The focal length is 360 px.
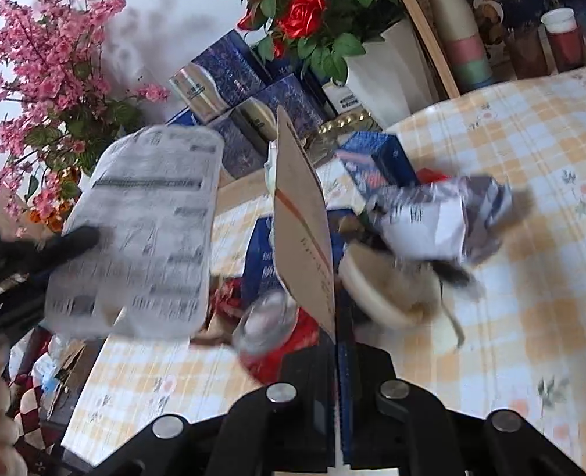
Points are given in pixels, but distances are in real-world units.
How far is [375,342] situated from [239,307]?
150 mm

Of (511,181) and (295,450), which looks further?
(511,181)

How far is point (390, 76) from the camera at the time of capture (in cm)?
52.9

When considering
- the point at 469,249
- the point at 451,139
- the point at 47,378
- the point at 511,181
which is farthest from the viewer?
the point at 47,378

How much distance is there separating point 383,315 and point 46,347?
1.952 metres

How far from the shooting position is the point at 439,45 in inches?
18.52

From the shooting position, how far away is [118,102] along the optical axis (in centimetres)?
98.8

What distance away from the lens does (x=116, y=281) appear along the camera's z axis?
222mm

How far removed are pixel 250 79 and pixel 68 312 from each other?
716 millimetres

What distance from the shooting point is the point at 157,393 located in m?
0.454

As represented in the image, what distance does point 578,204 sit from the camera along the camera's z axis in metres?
0.268

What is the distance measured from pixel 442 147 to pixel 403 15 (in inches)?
9.51

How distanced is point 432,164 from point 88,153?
1067mm

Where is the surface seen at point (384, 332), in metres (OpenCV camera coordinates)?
(0.084, 0.088, 0.319)

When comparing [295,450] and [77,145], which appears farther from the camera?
[77,145]

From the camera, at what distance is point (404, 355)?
0.288m

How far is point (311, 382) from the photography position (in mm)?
88

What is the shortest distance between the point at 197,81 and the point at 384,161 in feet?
2.095

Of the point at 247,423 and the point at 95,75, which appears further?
the point at 95,75

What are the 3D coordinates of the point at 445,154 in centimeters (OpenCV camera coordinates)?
(20.7, -11.6, 45.2)

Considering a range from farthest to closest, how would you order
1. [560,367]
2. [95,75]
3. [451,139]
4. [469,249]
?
[95,75] > [451,139] > [469,249] > [560,367]

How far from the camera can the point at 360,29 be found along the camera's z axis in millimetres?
473

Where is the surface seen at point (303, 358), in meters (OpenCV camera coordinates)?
(0.002, 0.034, 0.098)
